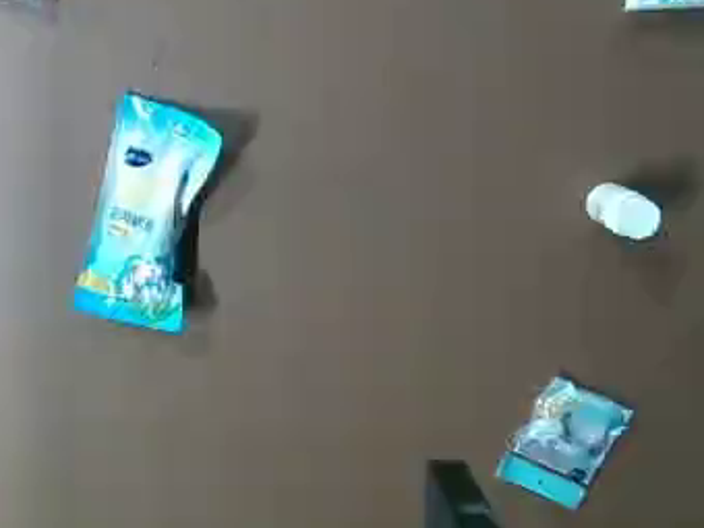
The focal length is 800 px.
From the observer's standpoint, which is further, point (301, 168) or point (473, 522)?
point (301, 168)

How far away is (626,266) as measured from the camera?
2.181ft

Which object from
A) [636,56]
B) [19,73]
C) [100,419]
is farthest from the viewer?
[100,419]

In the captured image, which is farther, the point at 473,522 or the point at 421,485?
the point at 421,485

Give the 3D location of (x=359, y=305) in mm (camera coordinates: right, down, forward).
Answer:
(4, 32, 654)

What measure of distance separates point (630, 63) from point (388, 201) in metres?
0.208

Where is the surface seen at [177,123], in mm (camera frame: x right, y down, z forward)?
(-131, -106, 587)

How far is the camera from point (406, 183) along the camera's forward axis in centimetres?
63.0

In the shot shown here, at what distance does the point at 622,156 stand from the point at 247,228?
0.293 metres

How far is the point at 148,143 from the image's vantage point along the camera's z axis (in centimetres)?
59.2

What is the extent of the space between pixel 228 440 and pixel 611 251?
34.3cm

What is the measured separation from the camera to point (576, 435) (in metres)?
0.697

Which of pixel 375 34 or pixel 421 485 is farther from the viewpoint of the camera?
pixel 421 485

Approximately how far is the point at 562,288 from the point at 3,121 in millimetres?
459

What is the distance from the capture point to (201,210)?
2.036 ft

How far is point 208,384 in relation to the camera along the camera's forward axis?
0.661 meters

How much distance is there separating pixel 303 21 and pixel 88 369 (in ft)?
1.082

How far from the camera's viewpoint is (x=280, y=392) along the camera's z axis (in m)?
0.668

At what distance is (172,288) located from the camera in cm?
61.2

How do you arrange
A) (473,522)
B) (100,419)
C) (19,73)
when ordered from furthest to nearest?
(100,419) → (19,73) → (473,522)

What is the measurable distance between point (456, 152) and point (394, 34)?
0.102 metres

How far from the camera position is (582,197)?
64.6 centimetres

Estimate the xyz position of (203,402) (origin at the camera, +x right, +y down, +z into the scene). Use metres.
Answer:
(-0.123, 0.114, 0.665)
